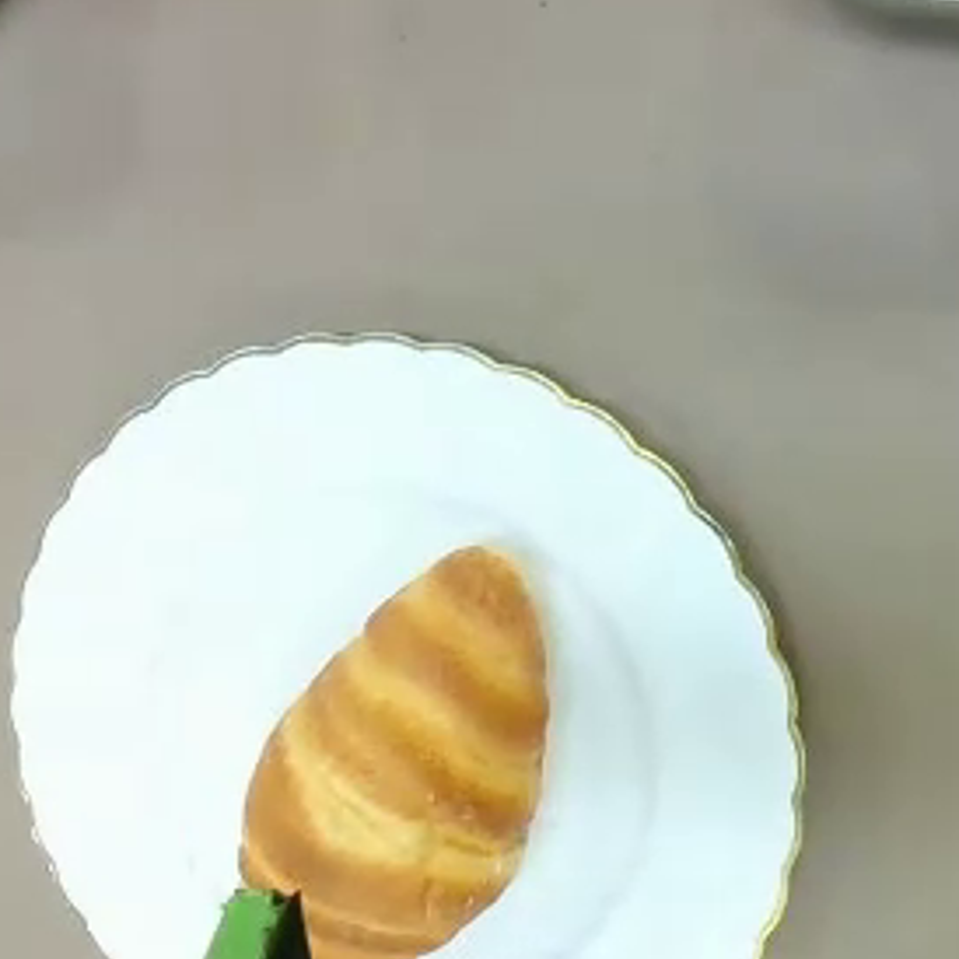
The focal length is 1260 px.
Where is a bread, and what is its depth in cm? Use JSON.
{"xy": [393, 785], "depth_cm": 28.9}
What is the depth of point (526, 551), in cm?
30.7
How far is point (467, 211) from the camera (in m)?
0.306
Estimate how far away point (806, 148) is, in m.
0.289
